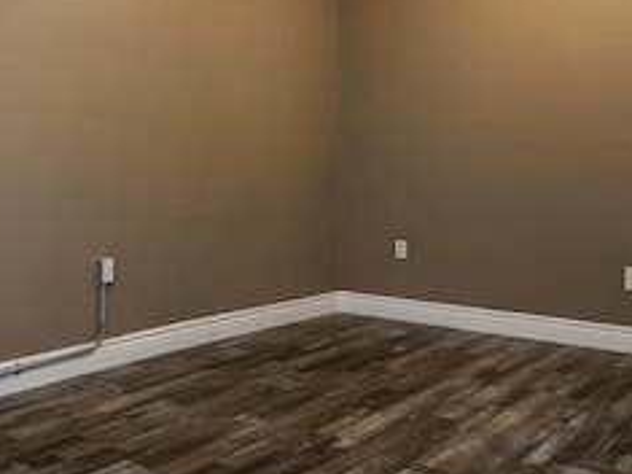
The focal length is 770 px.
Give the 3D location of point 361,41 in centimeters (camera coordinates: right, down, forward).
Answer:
(28, -137, 540)

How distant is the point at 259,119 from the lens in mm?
4796

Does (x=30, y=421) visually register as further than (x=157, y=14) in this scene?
No

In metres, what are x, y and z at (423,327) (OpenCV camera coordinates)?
(0.63, 0.55, 5.18)

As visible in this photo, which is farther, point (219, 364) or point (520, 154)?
point (520, 154)

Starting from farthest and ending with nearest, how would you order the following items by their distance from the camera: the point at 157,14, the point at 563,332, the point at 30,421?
1. the point at 563,332
2. the point at 157,14
3. the point at 30,421

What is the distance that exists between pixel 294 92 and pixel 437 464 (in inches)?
115

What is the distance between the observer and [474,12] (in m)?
4.96

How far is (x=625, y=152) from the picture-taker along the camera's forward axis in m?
4.62

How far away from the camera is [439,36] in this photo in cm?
509

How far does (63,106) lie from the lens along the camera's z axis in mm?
3452

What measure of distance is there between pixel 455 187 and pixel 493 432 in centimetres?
220

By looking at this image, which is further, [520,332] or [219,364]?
[520,332]

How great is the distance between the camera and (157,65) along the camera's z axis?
3980 mm

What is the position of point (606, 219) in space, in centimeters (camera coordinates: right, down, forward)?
(157, -12, 470)

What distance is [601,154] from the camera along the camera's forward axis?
4687 millimetres

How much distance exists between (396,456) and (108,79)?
85.8 inches

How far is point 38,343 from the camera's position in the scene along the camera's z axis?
3419 mm

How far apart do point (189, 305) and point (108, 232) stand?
0.76m

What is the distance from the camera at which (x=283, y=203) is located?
5.05 metres

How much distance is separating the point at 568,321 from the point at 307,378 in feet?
5.85

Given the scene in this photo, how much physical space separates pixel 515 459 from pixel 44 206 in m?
2.18

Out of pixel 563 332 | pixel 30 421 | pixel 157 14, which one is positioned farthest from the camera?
pixel 563 332
